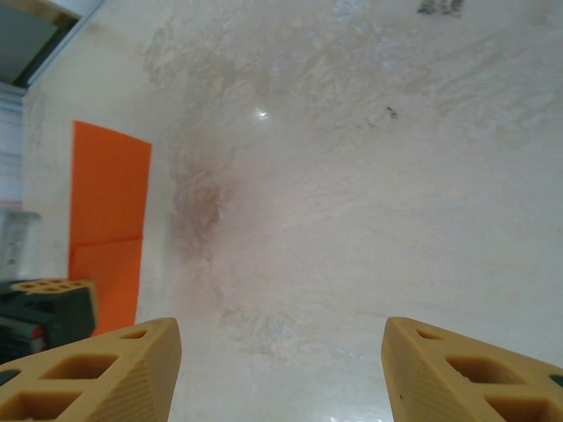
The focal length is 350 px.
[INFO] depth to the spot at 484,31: 21.0cm
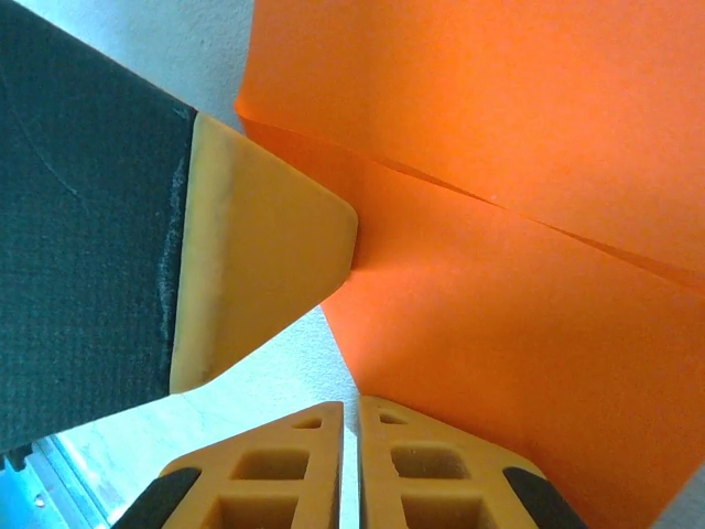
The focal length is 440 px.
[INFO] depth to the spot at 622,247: 5.8cm
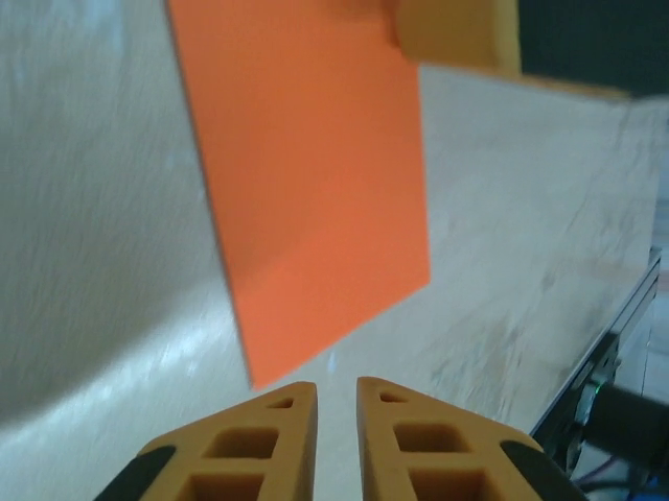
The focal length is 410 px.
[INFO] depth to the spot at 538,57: 9.2cm
